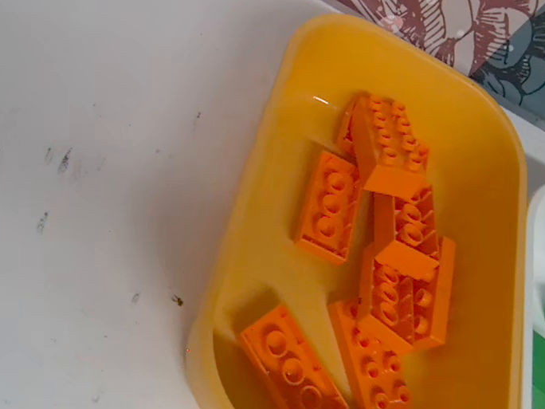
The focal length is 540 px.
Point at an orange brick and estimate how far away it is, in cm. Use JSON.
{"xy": [300, 386], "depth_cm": 29.0}
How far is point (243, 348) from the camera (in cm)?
28.6
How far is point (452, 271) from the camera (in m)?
0.335
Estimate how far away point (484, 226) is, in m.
0.325
